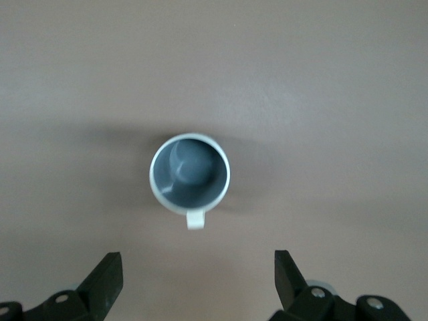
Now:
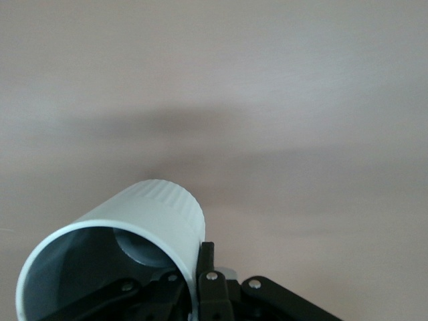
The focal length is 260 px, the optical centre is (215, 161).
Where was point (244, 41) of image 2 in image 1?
[165, 40]
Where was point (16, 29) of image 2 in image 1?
out of view
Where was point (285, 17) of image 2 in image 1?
[201, 28]
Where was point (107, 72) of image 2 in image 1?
[43, 43]
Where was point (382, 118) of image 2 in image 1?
[271, 125]
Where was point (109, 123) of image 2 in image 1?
[37, 88]
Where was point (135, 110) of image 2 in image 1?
[63, 81]
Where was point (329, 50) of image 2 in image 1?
[233, 62]
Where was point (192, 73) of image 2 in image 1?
[119, 58]
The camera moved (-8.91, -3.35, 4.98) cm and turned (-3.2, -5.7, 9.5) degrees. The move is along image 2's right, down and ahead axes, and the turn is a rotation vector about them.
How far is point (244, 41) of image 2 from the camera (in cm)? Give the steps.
In image 1: (165, 40)
Lens distortion: small
With the camera's turn undone = (165, 40) rotated by (3.2, 5.7, -9.5) degrees = (170, 32)
Parallax in x = 170 − 244 = -74 px
Pixels from centre = 170 − 215 = -45 px
Depth = (focal length × move right − pixels from centre × move ahead) / parallax = (260 × (-8.91) − (-45) × 4.98) / (-74) = (-2316.6 − (-224.1)) / (-74) = -2092.5 / (-74) = 28.3 cm
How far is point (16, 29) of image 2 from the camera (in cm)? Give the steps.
In image 1: out of view, so can't triangulate
Estimated depth ≈ 29.1 cm
